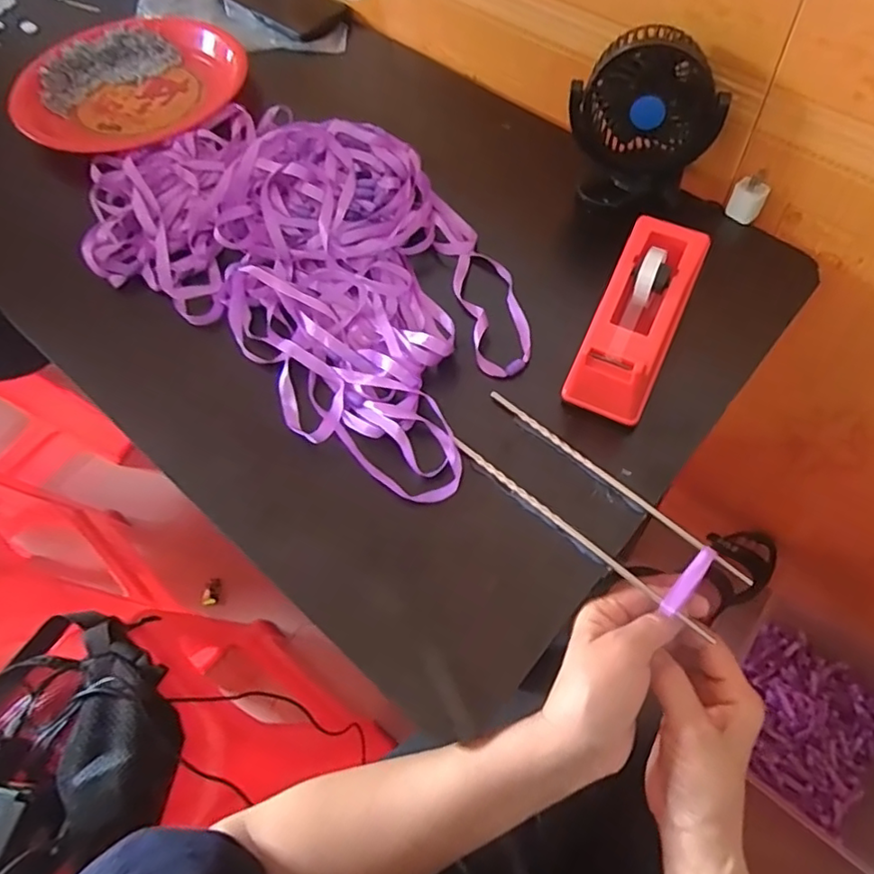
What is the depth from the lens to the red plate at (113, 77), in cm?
64.7
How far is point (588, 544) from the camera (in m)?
0.410
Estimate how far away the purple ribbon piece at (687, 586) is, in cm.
39.2
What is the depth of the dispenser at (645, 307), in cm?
46.3
